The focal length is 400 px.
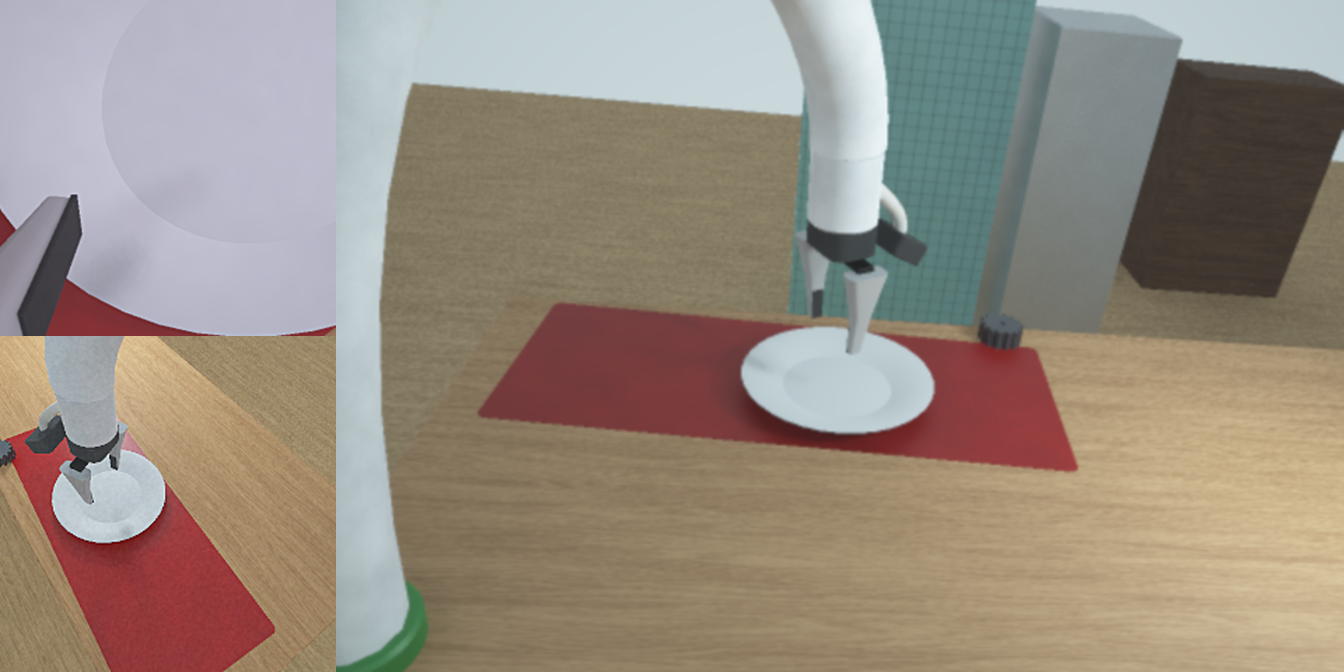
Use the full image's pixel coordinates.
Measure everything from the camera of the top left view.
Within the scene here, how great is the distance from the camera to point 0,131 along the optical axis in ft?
0.46

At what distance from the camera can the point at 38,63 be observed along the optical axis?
0.425ft

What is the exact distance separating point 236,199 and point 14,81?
93 millimetres

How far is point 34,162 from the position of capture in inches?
5.82

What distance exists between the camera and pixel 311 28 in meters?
0.12

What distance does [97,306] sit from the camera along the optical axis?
204mm

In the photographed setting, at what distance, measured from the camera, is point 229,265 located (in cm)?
17.4

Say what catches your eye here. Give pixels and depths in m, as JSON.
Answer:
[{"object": "plate", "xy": [266, 70], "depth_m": 0.133}]

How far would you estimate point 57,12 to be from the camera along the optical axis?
121 mm

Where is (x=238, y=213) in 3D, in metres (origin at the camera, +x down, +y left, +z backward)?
(0.019, -0.029, -0.165)

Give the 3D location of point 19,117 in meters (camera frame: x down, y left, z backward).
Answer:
(-0.017, 0.051, -0.138)

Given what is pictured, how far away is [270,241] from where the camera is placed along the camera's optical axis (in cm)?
17.1
